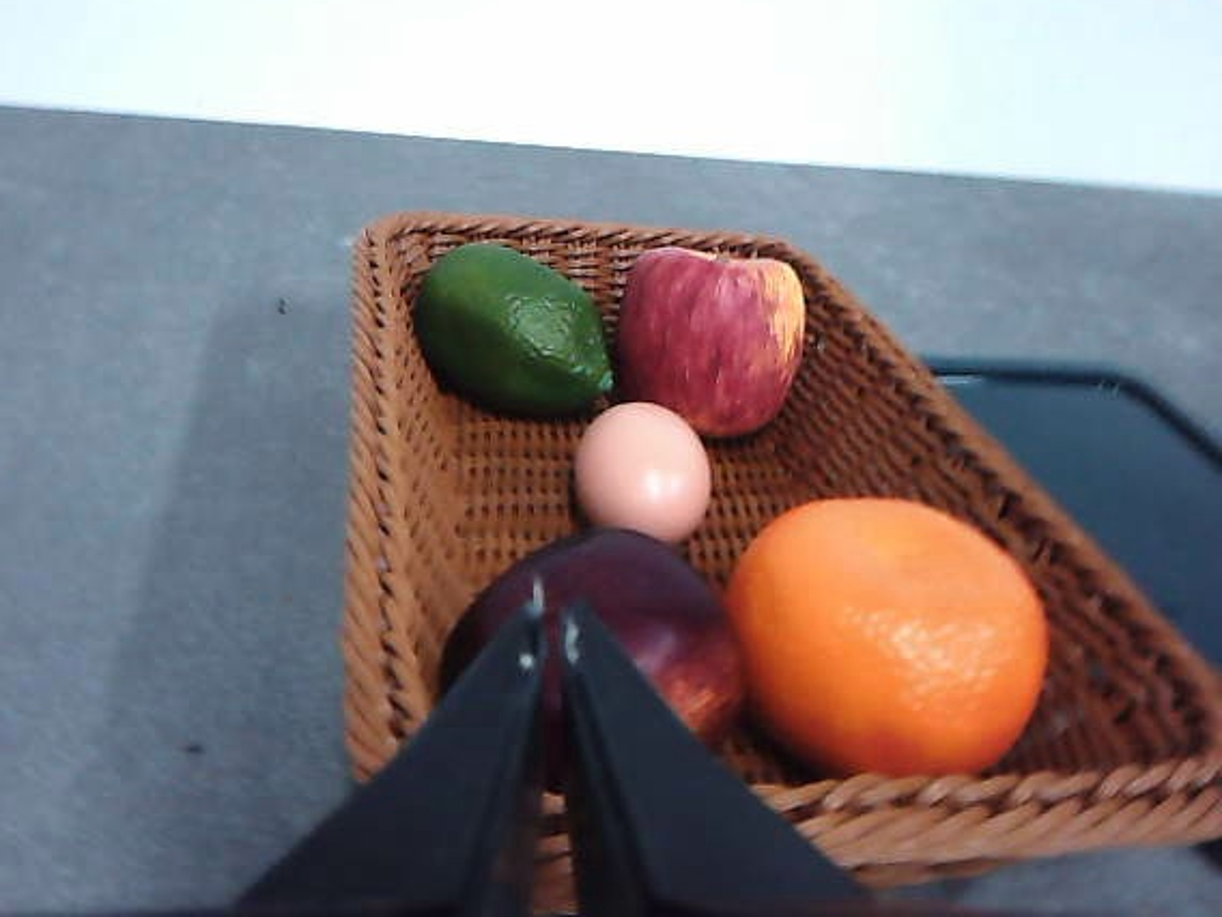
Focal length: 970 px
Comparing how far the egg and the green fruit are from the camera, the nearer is the egg.
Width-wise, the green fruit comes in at 56 mm.
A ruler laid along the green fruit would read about 80 mm.
